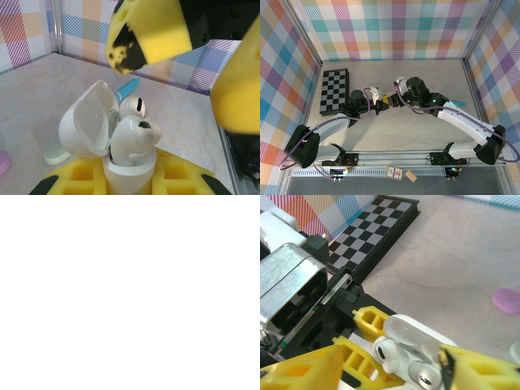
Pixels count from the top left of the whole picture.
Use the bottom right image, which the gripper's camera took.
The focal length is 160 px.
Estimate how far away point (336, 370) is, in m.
0.08
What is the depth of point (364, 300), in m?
0.14
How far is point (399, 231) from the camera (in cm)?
51.4
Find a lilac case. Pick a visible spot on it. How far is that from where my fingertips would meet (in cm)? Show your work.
Where the fingertips would meet: pixel (390, 353), depth ≈ 9.3 cm
Lilac case: pixel (507, 300), depth ≈ 31.5 cm
Forward = object depth - fingertip depth = 31.5 - 9.3 = 22.2 cm
Right of the fingertips ≈ 23.7 cm
Down from the fingertips ≈ -2.0 cm
Distance = sqrt(forward^2 + right^2 + down^2) = sqrt(22.2^2 + 23.7^2 + (-2.0)^2) = 32.5 cm
